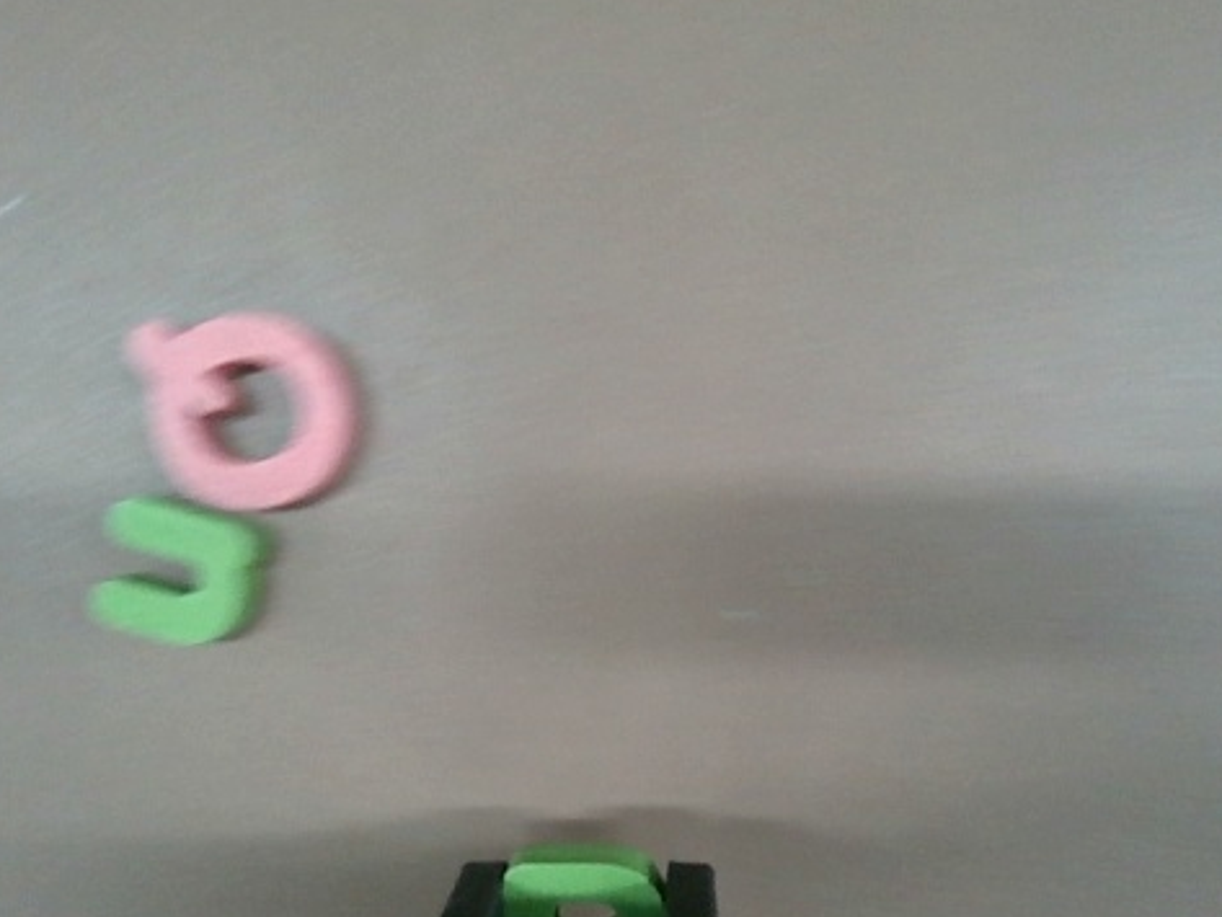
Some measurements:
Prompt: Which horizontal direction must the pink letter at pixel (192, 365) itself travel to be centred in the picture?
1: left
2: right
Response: 2

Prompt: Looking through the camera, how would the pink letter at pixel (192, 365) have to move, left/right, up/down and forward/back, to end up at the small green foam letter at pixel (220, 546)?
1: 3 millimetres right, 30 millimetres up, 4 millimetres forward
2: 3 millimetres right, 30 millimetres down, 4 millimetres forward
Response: 2

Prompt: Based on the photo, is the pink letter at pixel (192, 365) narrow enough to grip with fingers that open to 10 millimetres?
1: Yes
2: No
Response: 2

